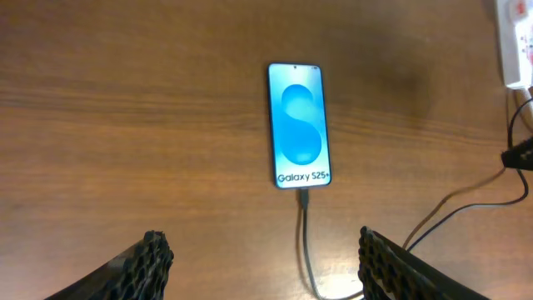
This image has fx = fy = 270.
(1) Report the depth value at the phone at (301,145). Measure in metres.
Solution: 0.339 m.
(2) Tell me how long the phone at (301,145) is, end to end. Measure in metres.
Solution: 0.157 m.
